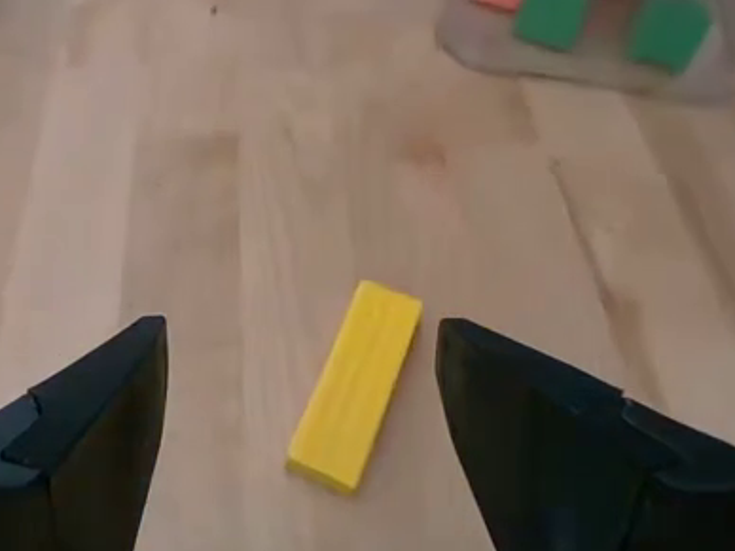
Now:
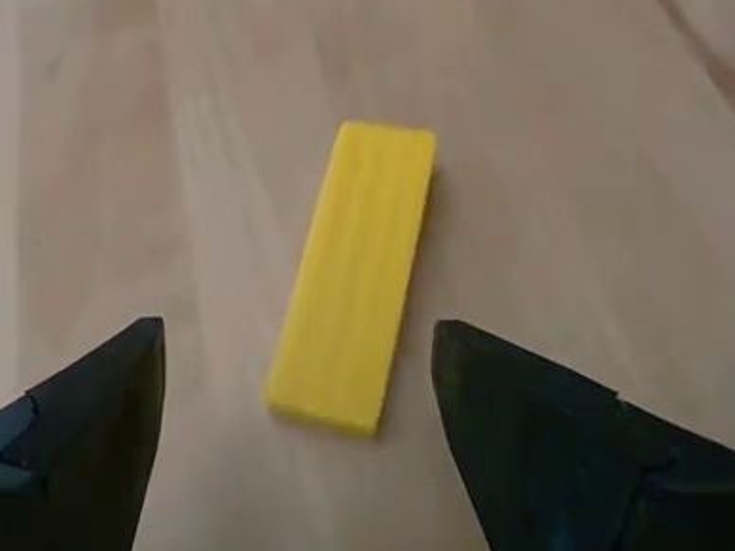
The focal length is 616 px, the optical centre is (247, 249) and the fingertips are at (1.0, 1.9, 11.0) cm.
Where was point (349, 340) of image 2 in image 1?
[348, 429]
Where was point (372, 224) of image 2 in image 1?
[373, 356]
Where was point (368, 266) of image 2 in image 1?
[366, 383]
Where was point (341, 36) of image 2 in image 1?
[367, 214]
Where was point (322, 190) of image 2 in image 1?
[344, 326]
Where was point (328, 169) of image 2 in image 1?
[348, 312]
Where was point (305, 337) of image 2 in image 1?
[320, 423]
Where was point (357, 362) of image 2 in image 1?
[349, 440]
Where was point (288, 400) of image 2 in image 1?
[301, 458]
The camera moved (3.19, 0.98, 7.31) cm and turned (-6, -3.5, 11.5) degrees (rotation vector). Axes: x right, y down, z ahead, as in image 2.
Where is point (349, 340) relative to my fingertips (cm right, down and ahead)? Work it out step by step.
Match in image 1: (348, 429)
Lens distortion: small
With the camera's turn undone = (348, 429) rotated by (6, 3.5, -11.5) degrees = (411, 336)
Parallax in x = 411 − 349 = 62 px
Pixels from centre = 411 − 247 = 164 px
Depth = (focal length × move right − pixels from centre × move ahead) ÷ parallax = (616 × 3.19 − 164 × 7.31) ÷ 62 = (1965.04 − 1198.84) ÷ 62 = 766.2 ÷ 62 = 12.4 cm
Right of the camera = (x − centre x) × depth ÷ focal length = (349 − 247) × 12.4 ÷ 616 = 2.1 cm
Down from the camera = (y − centre y) × depth ÷ focal length = (340 − 249) × 12.4 ÷ 616 = 1.8 cm
From the fingertips = (right, down, depth) − fingertips = (2.1, 1.8, 12.4) − (1.0, 1.9, 11.0) = (1.1, -0.1, 1.4) cm
Between the fingers? maybe
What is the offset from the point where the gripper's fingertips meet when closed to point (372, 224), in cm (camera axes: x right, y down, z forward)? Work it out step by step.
Match in image 1: (373, 356)
Lens distortion: small
With the camera's turn undone = (373, 356) rotated by (6, 3.5, -11.5) degrees = (424, 261)
Parallax in x = 424 − 372 = 52 px
Pixels from centre = 424 − 247 = 177 px
Depth = (focal length × move right − pixels from centre × move ahead) ÷ parallax = (616 × 3.19 − 177 × 7.31) ÷ 52 = (1965.04 − 1293.87) ÷ 52 = 671.17 ÷ 52 = 12.9 cm
Right of the camera = (x − centre x) × depth ÷ focal length = (372 − 247) × 12.9 ÷ 616 = 2.6 cm
Down from the camera = (y − centre y) × depth ÷ focal length = (224 − 249) × 12.9 ÷ 616 = -0.5 cm
From the fingertips = (right, down, depth) − fingertips = (2.6, -0.5, 12.9) − (1.0, 1.9, 11.0) = (1.6, -2.4, 1.9) cm
Between the fingers? no
